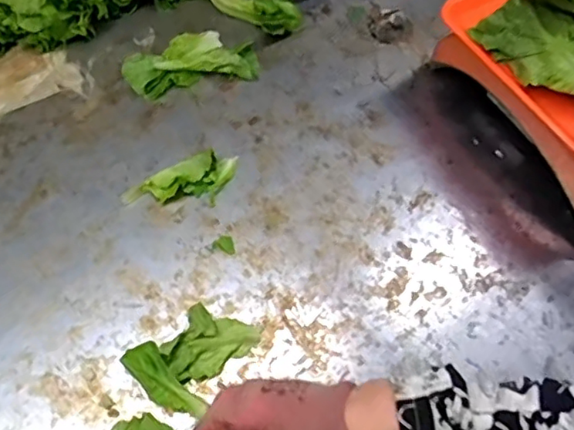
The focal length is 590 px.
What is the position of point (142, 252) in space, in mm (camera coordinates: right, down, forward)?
(-150, 38, 616)

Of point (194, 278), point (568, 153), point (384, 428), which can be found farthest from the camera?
point (194, 278)

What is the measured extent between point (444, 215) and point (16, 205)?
463 millimetres

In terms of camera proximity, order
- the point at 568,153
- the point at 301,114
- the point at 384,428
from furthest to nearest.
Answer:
1. the point at 301,114
2. the point at 568,153
3. the point at 384,428

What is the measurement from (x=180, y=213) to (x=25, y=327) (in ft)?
0.60

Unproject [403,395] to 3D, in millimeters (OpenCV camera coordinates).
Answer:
(81, 124, 419)

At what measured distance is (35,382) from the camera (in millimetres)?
554

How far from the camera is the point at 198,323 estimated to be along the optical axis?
0.57m

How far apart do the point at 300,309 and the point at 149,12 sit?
45.7 centimetres

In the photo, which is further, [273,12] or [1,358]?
[273,12]

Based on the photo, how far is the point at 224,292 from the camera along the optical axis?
23.49 inches

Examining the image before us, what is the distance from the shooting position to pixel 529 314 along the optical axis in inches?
23.48

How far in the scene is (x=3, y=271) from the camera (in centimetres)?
60.6

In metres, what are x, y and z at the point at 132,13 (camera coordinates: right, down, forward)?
(-0.207, -0.269, 0.768)

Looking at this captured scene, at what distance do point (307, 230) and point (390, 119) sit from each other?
17.9 centimetres

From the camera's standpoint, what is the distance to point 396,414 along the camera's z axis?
0.41 metres

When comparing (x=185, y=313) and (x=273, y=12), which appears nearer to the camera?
(x=185, y=313)

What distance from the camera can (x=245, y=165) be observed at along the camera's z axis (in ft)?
2.19

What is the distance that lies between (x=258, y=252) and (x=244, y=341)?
0.10 meters

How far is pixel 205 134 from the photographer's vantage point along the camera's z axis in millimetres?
687

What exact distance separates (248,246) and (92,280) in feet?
0.53

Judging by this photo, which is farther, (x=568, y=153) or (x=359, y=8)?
(x=359, y=8)

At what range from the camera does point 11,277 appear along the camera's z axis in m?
0.60
